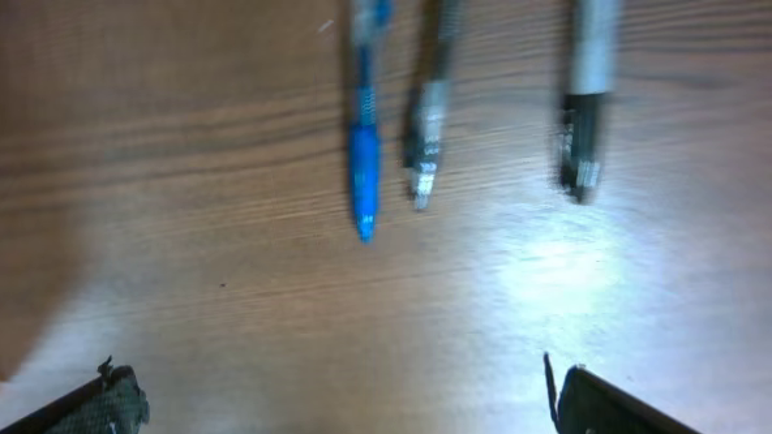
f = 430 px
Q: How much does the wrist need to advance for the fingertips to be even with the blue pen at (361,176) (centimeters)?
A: 11.2 cm
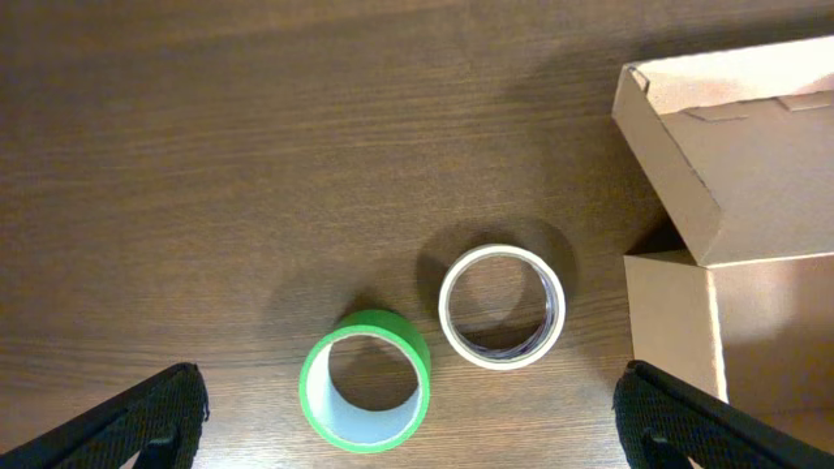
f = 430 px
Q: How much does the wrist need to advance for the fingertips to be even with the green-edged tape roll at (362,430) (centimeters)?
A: 14.3 cm
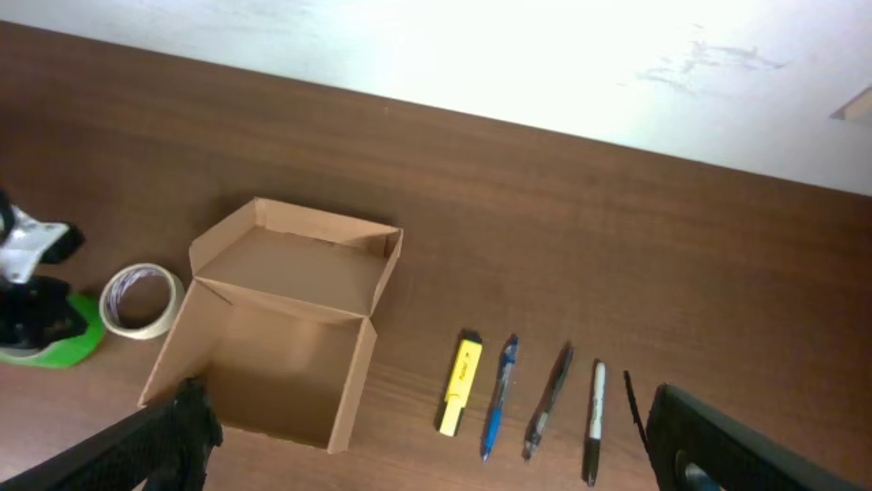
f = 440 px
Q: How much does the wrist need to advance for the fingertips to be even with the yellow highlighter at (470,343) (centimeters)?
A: 36.4 cm
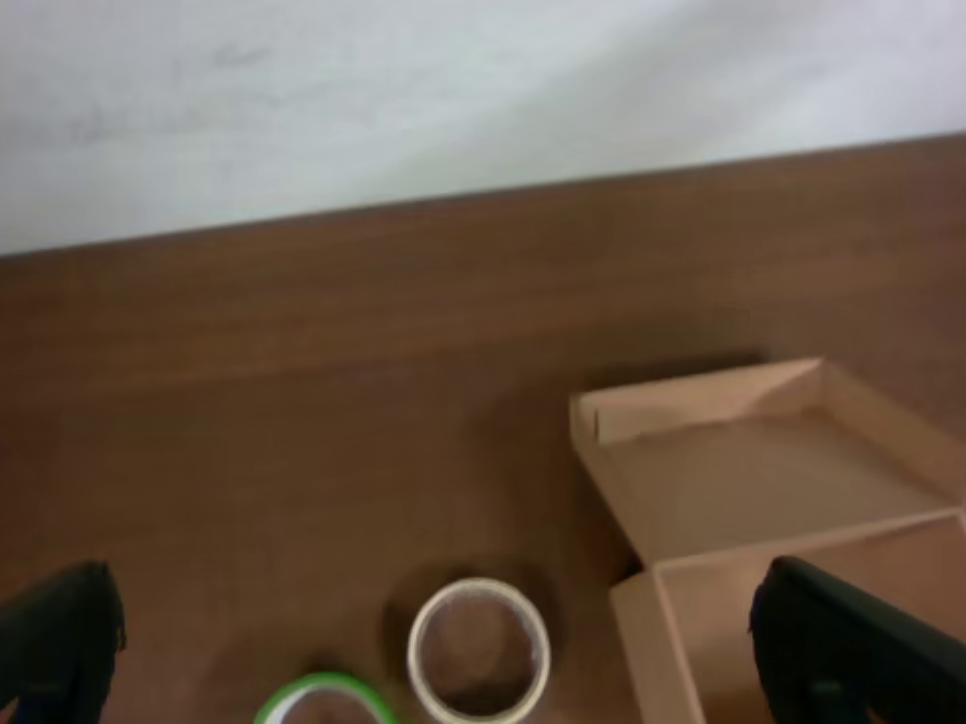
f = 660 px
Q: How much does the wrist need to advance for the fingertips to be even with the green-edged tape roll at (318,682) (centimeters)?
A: 19.5 cm
